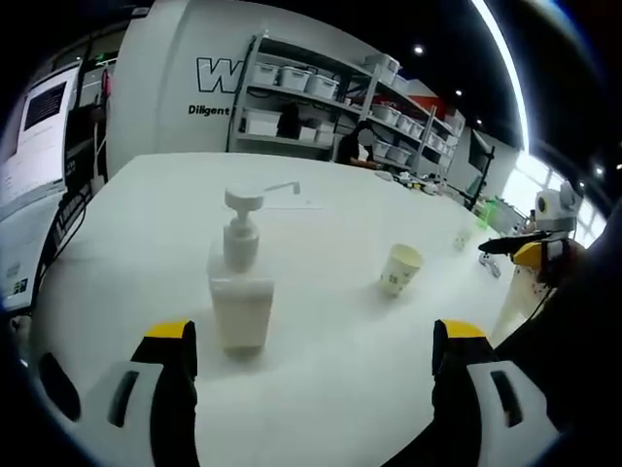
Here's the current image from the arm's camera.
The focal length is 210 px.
Next: pixel (387,277) or pixel (434,189), which is closer to the camera? Pixel (387,277)
pixel (287,239) vs pixel (228,390), which is further away Pixel (287,239)
how far is pixel (434,189) from pixel (287,239) in real life 1423 millimeters
I need to know if pixel (230,340) is closer than 300 millimeters to the camera. Yes
